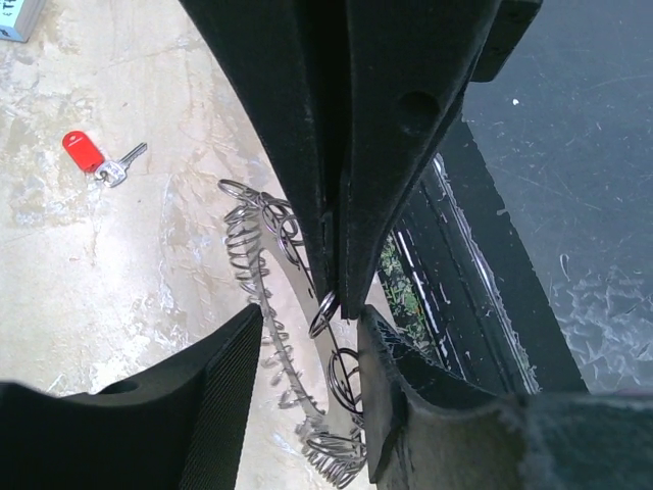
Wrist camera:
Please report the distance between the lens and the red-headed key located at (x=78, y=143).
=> 36.8 cm.
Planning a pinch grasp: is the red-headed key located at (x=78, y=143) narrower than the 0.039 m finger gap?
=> Yes.
